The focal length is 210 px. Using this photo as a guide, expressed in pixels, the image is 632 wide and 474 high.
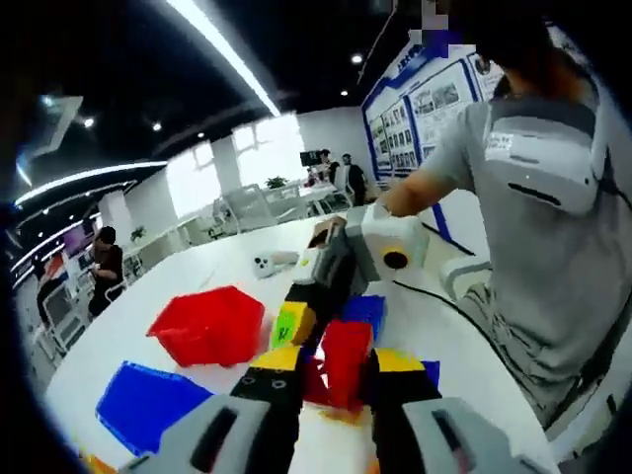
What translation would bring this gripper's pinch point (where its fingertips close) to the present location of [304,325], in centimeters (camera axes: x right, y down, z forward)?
(-1.6, -0.3, 1.3)

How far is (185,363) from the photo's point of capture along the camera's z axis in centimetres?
23.8

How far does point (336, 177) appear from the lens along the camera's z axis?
106.74 inches

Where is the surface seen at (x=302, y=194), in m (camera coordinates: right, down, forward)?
(-0.340, -0.732, 2.363)

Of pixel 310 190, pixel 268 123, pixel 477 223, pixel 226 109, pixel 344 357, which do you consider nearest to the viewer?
pixel 344 357

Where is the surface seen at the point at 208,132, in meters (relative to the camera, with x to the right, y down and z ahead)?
(-2.844, -2.862, 3.577)

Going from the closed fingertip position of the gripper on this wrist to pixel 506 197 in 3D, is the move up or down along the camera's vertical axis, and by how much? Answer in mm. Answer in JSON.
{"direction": "up", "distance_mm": 137}

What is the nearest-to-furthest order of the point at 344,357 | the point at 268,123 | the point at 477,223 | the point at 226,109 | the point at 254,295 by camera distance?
the point at 344,357, the point at 254,295, the point at 477,223, the point at 226,109, the point at 268,123

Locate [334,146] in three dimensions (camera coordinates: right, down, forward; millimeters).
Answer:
(60, -2410, 4136)

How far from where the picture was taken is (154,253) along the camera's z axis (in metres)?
2.919

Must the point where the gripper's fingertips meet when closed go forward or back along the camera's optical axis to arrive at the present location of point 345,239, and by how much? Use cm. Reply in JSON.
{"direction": "forward", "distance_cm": 7.1}

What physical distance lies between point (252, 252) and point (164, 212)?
5.450 metres

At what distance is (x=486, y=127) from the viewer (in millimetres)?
216

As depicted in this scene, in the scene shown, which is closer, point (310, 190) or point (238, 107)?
point (310, 190)

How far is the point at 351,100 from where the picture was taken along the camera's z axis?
362.1cm

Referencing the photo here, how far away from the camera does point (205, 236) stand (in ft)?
12.822

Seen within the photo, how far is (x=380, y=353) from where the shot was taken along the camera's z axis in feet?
0.336

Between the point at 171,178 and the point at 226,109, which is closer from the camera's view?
the point at 226,109

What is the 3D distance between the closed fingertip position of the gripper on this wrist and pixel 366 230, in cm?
9.9

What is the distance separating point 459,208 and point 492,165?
190.0 centimetres

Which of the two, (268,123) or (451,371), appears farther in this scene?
(268,123)

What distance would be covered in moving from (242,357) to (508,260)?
1.467 ft

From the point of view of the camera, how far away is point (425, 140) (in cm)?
192.8

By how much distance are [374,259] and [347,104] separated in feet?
16.093

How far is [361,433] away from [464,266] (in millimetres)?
507

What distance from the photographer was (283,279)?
47.0 centimetres

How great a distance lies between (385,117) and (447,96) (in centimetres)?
166.7
